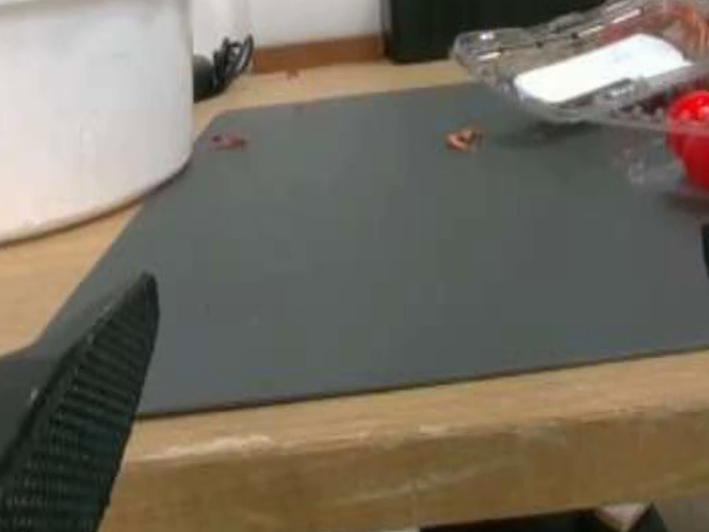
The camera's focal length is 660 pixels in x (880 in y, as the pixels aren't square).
the point at (x=481, y=104) camera range	466 mm.
estimated 3D distance, the point at (x=415, y=192) to the point at (x=405, y=474)	169 mm.
direct distance the point at (x=658, y=84)–the point at (x=481, y=104)	154 mm.
